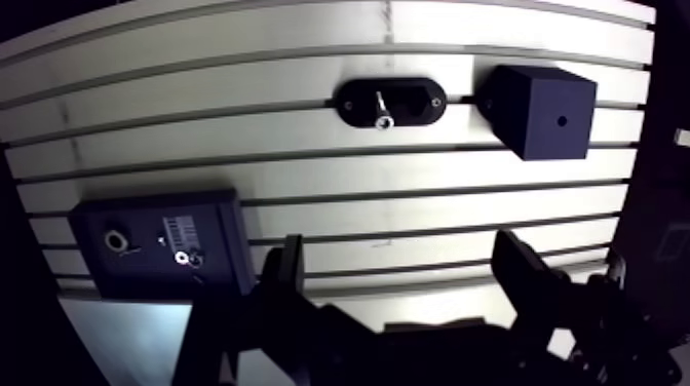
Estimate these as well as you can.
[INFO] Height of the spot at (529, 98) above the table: 2.8 in
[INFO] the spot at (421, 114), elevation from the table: 0.6 in
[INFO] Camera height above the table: 14.3 in
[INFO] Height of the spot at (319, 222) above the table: 0.0 in
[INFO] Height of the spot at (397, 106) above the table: 0.6 in
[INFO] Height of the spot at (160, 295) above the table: 0.8 in
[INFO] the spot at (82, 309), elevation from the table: 0.6 in
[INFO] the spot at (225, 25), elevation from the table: 0.0 in
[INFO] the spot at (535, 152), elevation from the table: 2.8 in
